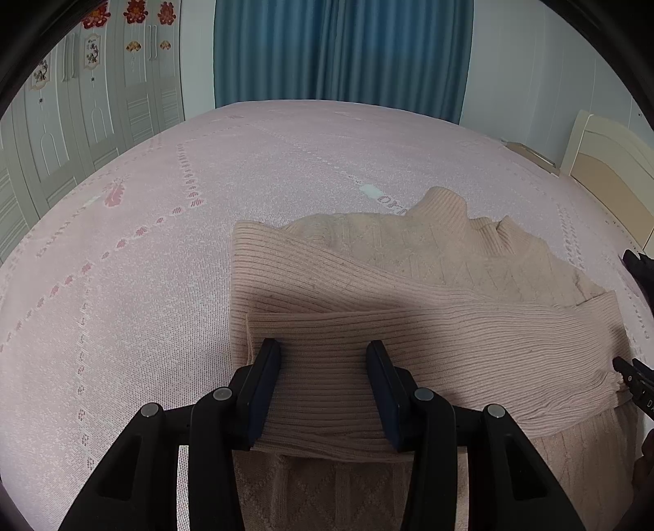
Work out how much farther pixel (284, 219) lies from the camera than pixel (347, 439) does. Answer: 129 mm
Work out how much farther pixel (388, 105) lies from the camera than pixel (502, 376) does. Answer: 1378 mm
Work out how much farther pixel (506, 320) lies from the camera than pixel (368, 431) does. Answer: 35 mm
